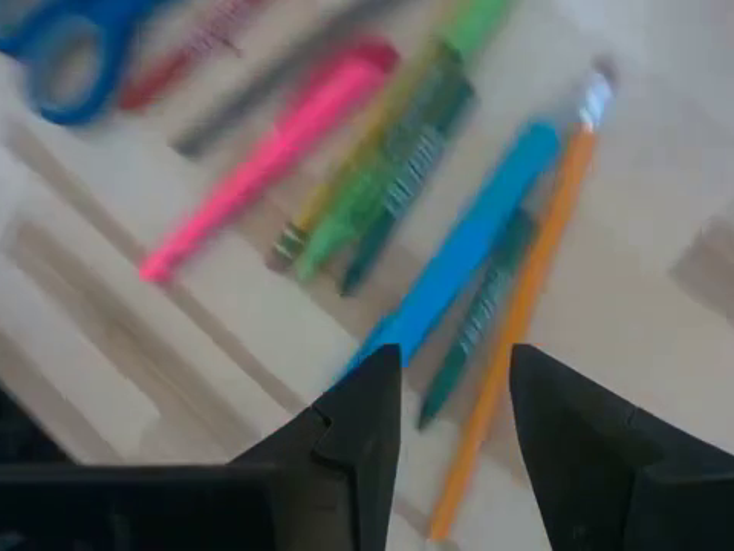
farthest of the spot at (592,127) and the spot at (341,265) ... the spot at (341,265)
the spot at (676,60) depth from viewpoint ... 14.9 cm
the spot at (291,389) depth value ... 20.6 cm
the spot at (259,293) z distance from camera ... 20.6 cm
